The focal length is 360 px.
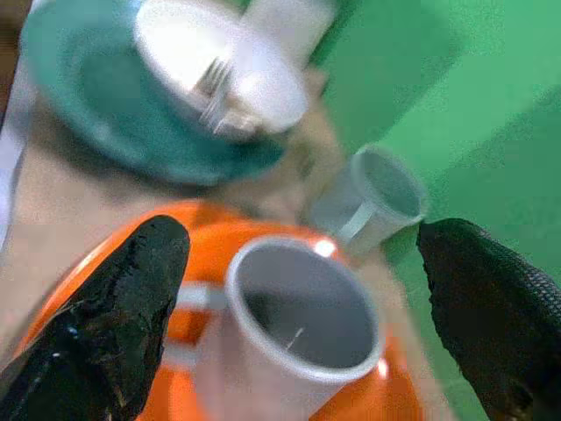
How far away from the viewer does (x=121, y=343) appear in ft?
0.207

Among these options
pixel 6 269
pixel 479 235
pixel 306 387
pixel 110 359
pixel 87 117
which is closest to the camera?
pixel 110 359

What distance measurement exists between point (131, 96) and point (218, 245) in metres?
0.175

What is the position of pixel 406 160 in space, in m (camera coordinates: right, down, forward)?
(0.125, -0.045, 0.353)

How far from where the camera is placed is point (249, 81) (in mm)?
351

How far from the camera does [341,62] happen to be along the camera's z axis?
45.4 cm

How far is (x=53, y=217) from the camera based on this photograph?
22.0 centimetres

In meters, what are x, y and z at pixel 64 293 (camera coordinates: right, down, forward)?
(-0.113, 0.046, 0.185)

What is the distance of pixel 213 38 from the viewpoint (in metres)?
0.339

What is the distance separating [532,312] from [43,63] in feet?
1.003

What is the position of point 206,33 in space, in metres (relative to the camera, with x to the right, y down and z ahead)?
(-0.070, -0.162, 0.334)

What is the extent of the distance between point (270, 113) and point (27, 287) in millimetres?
229

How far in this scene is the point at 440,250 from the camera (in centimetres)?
9.0

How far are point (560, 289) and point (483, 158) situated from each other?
261mm

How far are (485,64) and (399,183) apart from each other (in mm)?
122

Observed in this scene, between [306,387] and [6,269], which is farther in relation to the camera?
[6,269]

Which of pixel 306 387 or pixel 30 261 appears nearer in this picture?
pixel 306 387

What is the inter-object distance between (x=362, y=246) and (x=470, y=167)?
0.113m

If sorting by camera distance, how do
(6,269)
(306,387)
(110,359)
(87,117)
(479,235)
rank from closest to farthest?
1. (110,359)
2. (479,235)
3. (306,387)
4. (6,269)
5. (87,117)

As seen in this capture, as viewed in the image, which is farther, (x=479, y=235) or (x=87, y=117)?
(x=87, y=117)

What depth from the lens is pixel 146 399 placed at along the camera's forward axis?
0.242ft

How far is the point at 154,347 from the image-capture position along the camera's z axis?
74mm

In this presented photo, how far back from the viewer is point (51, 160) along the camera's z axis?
0.790ft
